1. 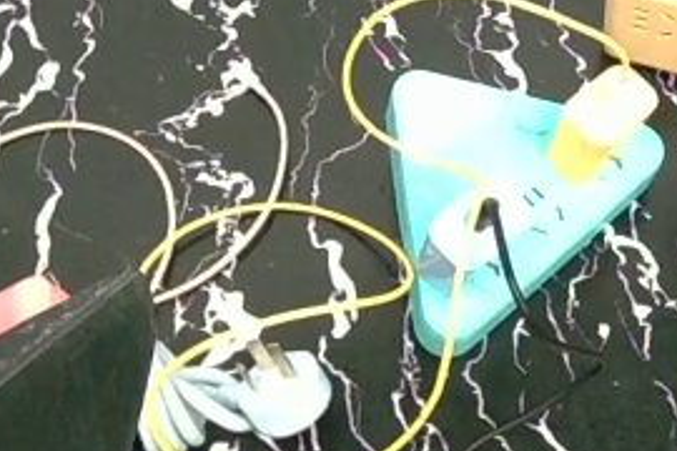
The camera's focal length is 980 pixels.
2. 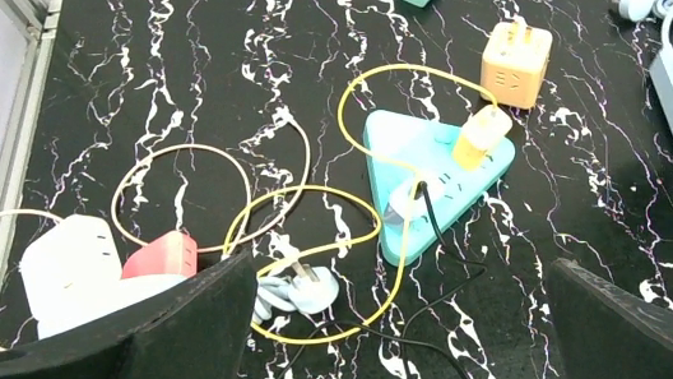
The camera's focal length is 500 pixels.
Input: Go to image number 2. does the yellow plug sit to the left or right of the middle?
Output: Right.
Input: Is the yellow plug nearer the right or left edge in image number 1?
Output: Right.
